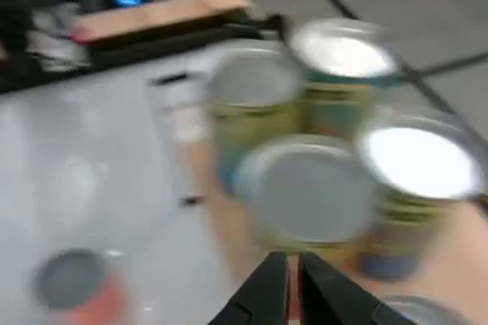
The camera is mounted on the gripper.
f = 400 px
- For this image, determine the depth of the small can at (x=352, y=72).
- Close to 25.9cm.
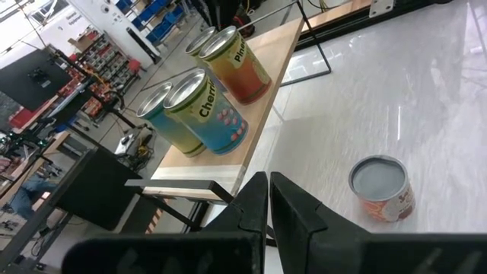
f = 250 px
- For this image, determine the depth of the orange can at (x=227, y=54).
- Close to 33.0cm.
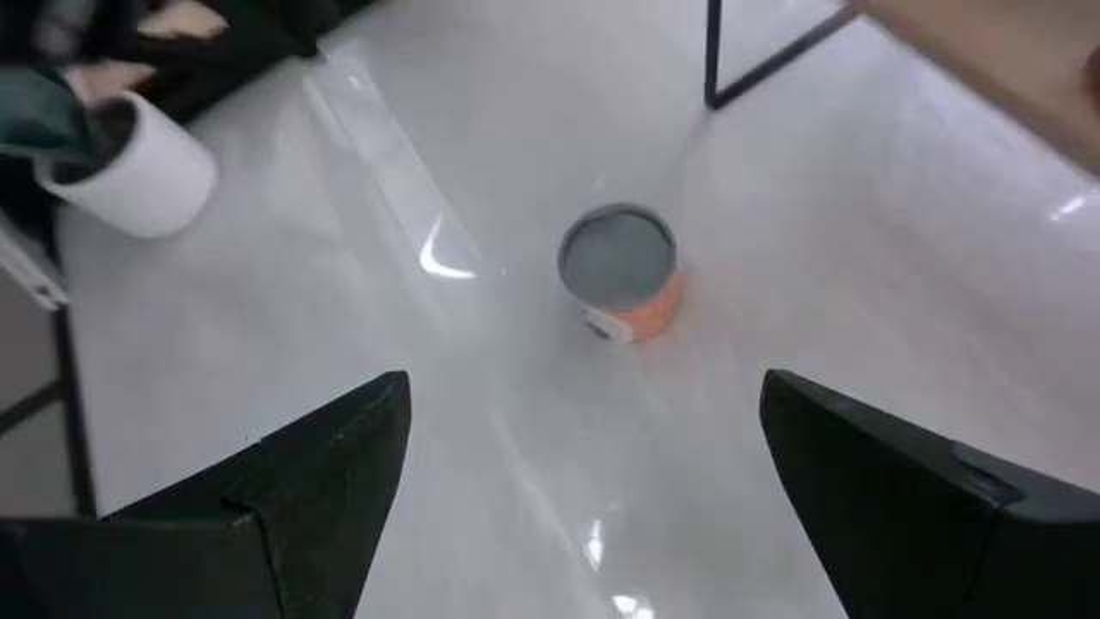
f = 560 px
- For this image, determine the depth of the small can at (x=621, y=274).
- Close to 30.1cm.
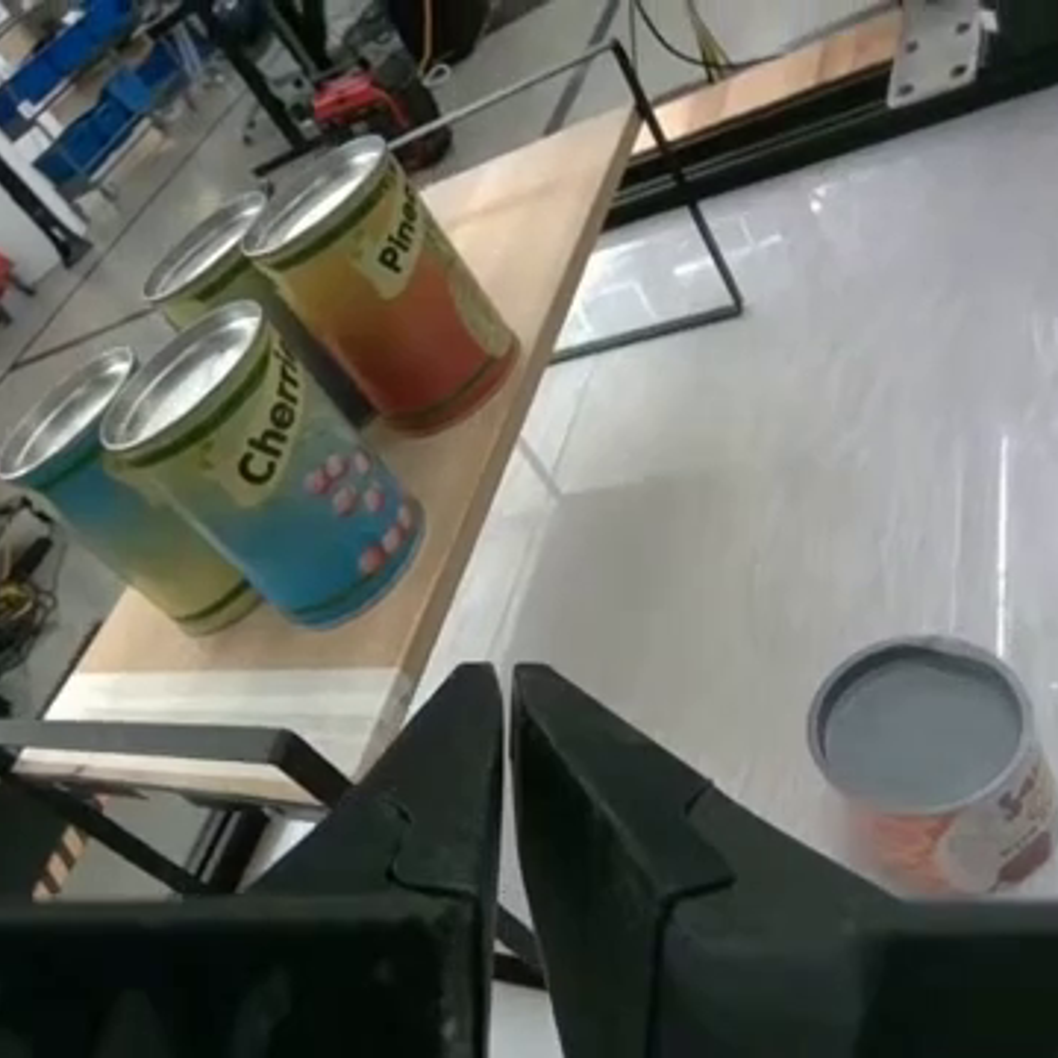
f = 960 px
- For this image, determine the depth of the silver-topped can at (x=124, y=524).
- Close to 34.9cm.
